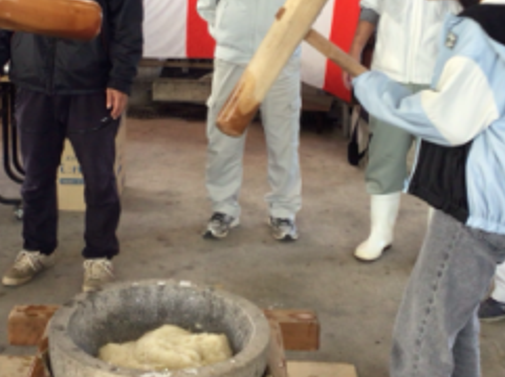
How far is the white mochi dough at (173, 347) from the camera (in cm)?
180.8
